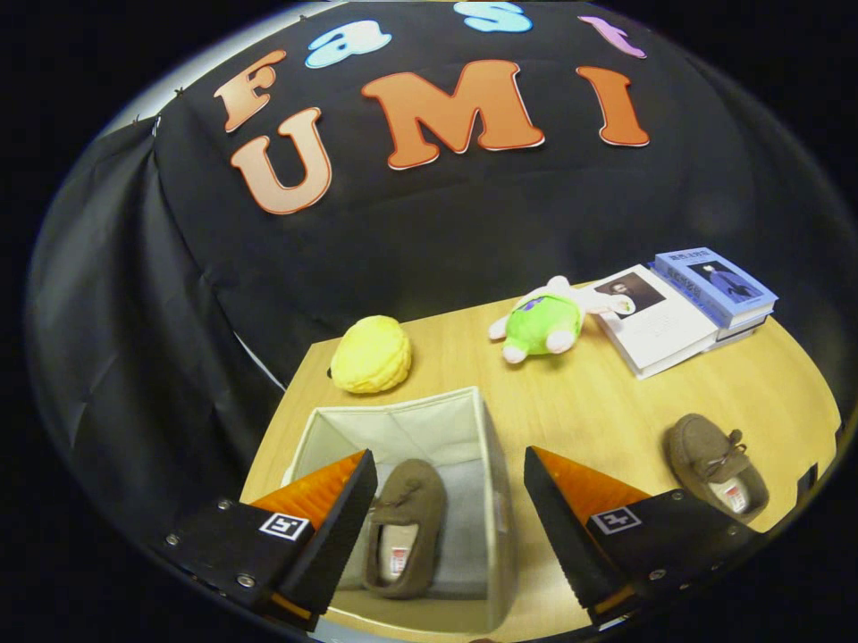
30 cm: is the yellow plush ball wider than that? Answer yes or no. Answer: no
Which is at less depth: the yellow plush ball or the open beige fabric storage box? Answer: the open beige fabric storage box
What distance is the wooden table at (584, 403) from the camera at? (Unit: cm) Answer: 39.0 cm
